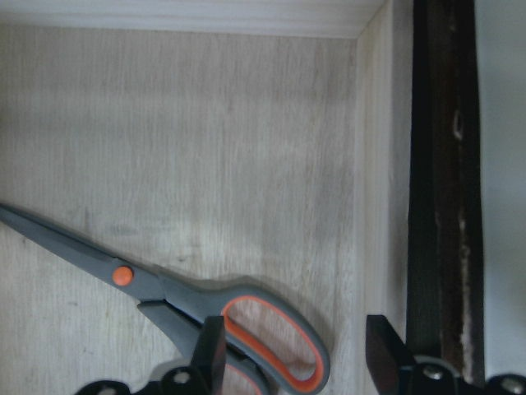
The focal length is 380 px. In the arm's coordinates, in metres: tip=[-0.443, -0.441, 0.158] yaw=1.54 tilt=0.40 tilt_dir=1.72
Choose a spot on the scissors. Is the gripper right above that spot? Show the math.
Scissors: pixel (176, 304)
Going straight down, the gripper lands at: (252, 302)
Error right in the picture ≈ -0.040 m
Error up in the picture ≈ 0.001 m
Picture right, in the arm's axes = (cos(yaw), sin(yaw)) = (cos(1.54), sin(1.54)) = (0.031, 1.000)
Picture up, in the arm's axes = (-sin(yaw), cos(yaw)) = (-1.000, 0.031)
Move = error right · picture right + error up · picture up = -0.040 · (0.031, 1.000) + 0.001 · (-1.000, 0.031) = (-0.002, -0.040) m
Target = tip + move = (-0.443, -0.441) + (-0.002, -0.040) = (-0.445, -0.481) m
Length of the move = √((-0.002)² + (-0.040)²) = 0.040 m
Lined up (within 0.02 m)? 0.040 ≥ 0.02, so no
